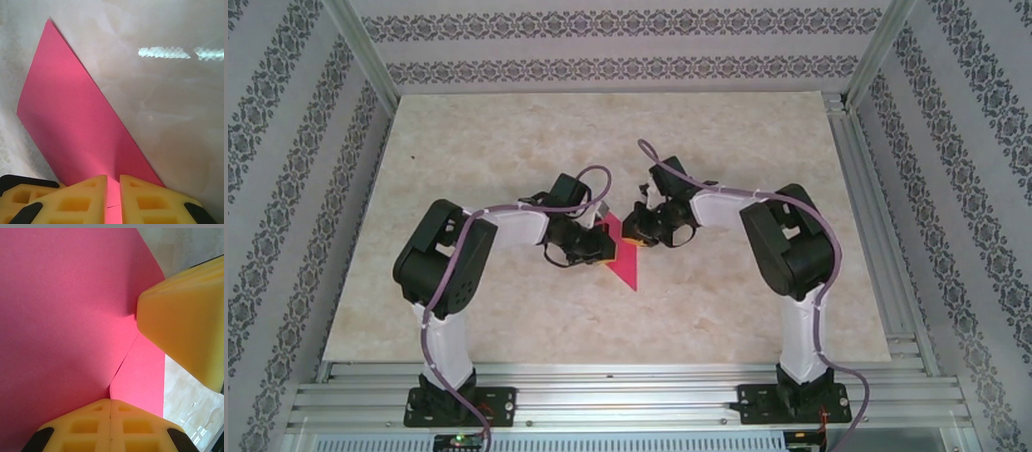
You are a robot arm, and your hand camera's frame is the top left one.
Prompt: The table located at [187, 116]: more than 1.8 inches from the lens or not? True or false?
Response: True.

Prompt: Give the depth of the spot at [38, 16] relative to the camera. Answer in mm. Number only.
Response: 98

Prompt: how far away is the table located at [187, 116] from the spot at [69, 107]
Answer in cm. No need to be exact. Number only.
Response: 7

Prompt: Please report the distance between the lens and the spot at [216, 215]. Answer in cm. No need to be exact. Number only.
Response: 6

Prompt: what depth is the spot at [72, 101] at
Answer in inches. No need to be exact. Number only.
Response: 4

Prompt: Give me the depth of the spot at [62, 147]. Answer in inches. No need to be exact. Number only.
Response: 5

